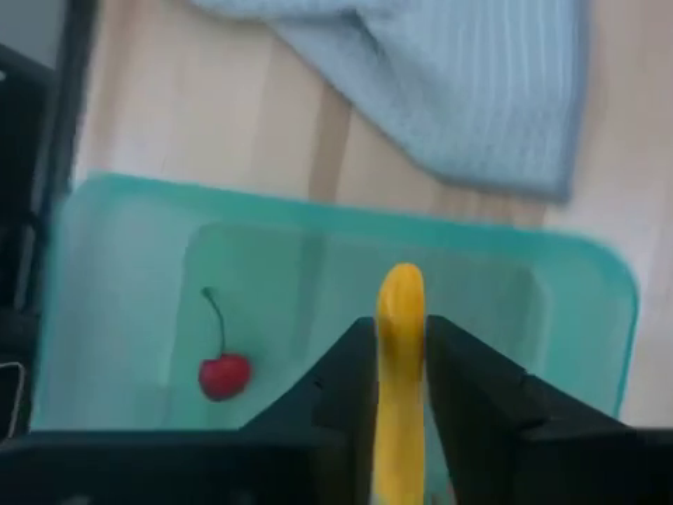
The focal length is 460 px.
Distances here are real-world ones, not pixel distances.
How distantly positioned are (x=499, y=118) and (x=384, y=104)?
1.89 inches

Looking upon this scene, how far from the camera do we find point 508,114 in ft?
0.564

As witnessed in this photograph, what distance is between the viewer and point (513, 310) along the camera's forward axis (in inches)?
7.35

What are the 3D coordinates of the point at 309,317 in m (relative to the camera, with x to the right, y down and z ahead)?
(-0.012, 0.030, 0.208)

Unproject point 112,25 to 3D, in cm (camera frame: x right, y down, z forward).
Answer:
(-11.3, -11.5, 23.5)

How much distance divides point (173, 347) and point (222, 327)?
0.091ft

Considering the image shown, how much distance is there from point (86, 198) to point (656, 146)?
26.3 cm

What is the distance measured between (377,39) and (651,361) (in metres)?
0.171

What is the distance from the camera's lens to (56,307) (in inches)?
9.38

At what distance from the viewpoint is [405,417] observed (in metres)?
0.104

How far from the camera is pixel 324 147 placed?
20.8cm

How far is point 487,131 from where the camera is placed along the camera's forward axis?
0.174m

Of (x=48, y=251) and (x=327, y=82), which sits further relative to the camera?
(x=48, y=251)

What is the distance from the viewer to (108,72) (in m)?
0.235

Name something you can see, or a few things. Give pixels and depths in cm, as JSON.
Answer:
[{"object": "red cherry", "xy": [223, 372], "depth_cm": 19.9}]

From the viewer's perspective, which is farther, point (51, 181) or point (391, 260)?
point (51, 181)

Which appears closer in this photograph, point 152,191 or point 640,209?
point 640,209

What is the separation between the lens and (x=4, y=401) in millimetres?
224
